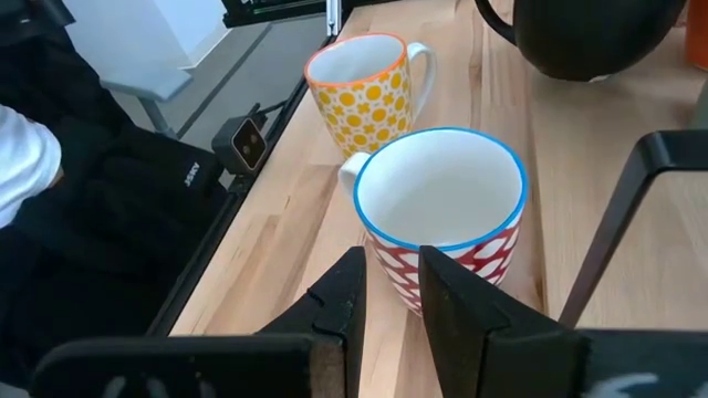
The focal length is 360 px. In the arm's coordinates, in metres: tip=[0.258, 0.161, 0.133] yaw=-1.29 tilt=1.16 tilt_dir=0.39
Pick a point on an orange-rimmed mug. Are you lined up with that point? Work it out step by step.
Orange-rimmed mug: at (357, 119)
Spot straight below the gripper: below the picture
Offset right in the picture ~ -0.028 m
Offset up in the picture ~ 0.186 m
Picture right, in the arm's axes = (cos(yaw), sin(yaw)) = (cos(-1.29), sin(-1.29)) = (0.277, -0.961)
Picture up, in the arm's axes = (-sin(yaw), cos(yaw)) = (0.961, 0.277)
Move = offset right * picture right + offset up * picture up = -0.028 * (0.277, -0.961) + 0.186 * (0.961, 0.277) = (0.171, 0.078) m
Goal = tip + move = (0.258, 0.161) + (0.171, 0.078) = (0.429, 0.239) m
Distance to move = sqrt(0.171**2 + 0.078**2) = 0.188 m
Lined up (within 0.02 m)? 0.188 >= 0.02, so no
